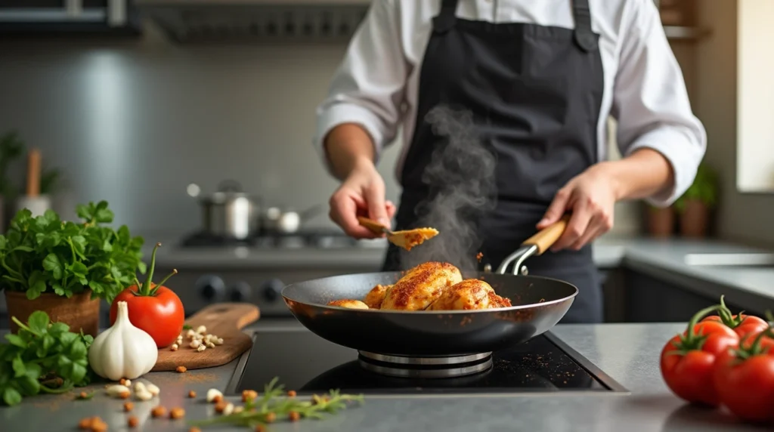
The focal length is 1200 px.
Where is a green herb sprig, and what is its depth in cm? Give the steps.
Pixel: (283, 407)
Edge pixels: (190, 423), (362, 396)
Span in pixels = √((362 − 190)² + (423 − 396)²) = 174 px
True span ≈ 14.7 cm
Depth = focal length × true span / span in pixels = 1200 × 14.7 / 174 = 101.4 cm
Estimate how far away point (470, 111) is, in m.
1.673
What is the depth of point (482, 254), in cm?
159.9
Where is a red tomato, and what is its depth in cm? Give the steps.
Pixel: (153, 308)
Edge pixels: (135, 285), (174, 340)
Span in pixels = √((174 − 135)² + (340 − 285)²) = 67 px
True span ≈ 6.9 cm
Depth = focal length × true span / span in pixels = 1200 × 6.9 / 67 = 123.6 cm
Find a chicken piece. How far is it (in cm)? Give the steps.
Pixel: (421, 287)
Edge pixels: (381, 307), (457, 268)
Span in pixels = √((457 − 381)² + (307 − 268)²) = 85 px
True span ≈ 8.6 cm
Depth = focal length × true span / span in pixels = 1200 × 8.6 / 85 = 121.4 cm
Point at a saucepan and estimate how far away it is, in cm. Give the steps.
Pixel: (438, 325)
Edge pixels: (295, 318), (574, 297)
Span in pixels = √((574 − 295)² + (318 − 297)²) = 280 px
True span ≈ 26.0 cm
Depth = focal length × true span / span in pixels = 1200 × 26.0 / 280 = 111.4 cm
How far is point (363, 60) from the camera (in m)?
1.746
